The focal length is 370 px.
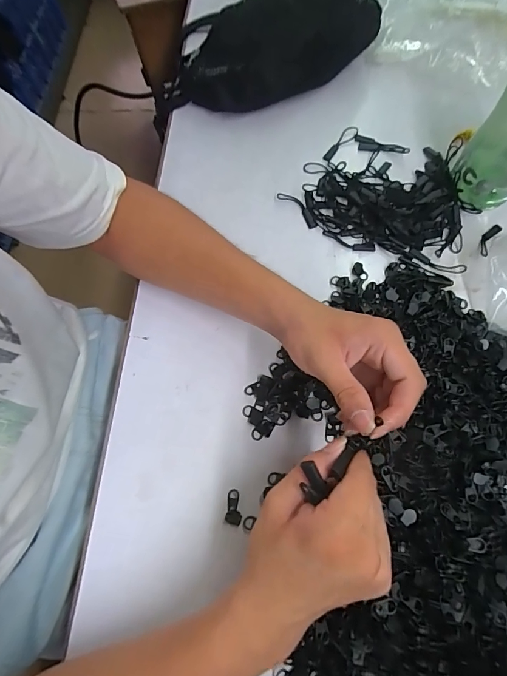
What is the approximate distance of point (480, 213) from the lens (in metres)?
0.397

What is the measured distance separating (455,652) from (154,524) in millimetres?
245

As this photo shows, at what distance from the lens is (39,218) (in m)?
0.280

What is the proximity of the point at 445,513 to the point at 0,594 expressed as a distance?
39.3cm

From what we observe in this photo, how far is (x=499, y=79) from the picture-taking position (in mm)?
452

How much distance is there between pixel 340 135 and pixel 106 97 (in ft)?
4.844

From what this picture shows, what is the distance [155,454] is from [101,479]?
46mm

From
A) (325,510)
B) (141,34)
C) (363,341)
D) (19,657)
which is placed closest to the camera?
(325,510)

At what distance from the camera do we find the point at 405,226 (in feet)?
1.277

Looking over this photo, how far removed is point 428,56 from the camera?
435 mm

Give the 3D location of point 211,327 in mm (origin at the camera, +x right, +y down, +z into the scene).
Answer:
(-40, -12, 377)

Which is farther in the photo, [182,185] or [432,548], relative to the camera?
[182,185]

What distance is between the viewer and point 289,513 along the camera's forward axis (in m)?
0.227

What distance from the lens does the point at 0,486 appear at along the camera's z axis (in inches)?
12.15

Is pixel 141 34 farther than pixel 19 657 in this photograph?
Yes

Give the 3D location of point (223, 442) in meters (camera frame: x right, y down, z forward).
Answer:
(-0.026, 0.093, 0.343)

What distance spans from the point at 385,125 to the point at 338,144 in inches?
5.11

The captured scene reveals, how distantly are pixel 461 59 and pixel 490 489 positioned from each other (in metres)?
0.501

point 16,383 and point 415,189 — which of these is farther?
point 415,189

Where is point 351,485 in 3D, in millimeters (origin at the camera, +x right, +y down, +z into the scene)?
(57, 84, 213)

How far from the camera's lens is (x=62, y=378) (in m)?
0.365

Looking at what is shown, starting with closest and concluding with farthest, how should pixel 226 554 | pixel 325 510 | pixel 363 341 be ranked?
1. pixel 325 510
2. pixel 363 341
3. pixel 226 554

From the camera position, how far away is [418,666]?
0.269m
